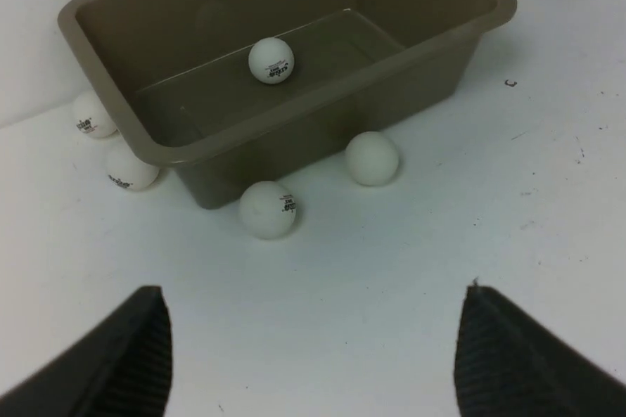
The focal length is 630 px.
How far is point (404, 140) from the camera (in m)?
0.522
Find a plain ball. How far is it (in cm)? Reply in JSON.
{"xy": [130, 173], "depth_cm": 47.5}
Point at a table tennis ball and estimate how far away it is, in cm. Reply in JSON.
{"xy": [267, 207], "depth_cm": 43.4}
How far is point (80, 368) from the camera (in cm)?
8.6
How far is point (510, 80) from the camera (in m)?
0.567
